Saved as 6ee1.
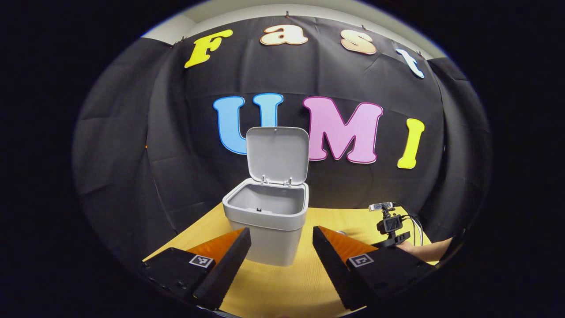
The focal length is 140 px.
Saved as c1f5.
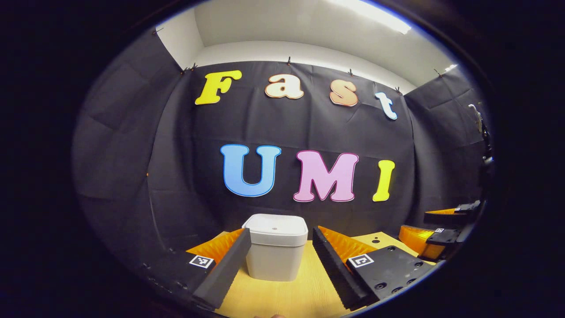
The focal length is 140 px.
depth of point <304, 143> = 74.3 centimeters.
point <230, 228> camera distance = 78.4 centimeters.
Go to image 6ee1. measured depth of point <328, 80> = 46.9 centimeters.
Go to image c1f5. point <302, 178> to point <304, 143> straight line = 21.2 centimeters.
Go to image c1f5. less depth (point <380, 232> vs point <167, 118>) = Point <167, 118>.
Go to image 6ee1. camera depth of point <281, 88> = 51.4 centimeters.
